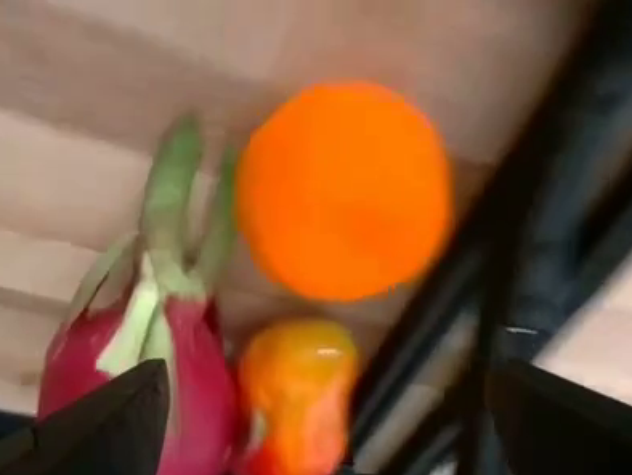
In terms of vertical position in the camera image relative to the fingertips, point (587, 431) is further down.
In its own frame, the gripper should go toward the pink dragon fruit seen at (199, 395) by 0.046 m to the left and 0.062 m down.
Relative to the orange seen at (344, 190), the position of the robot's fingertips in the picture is lower.
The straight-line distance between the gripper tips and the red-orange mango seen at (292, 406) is 0.138 m.
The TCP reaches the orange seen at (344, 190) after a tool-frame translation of 0.009 m to the right, 0.025 m up and 0.079 m forward.
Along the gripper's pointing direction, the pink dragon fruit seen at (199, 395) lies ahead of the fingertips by 0.090 m.
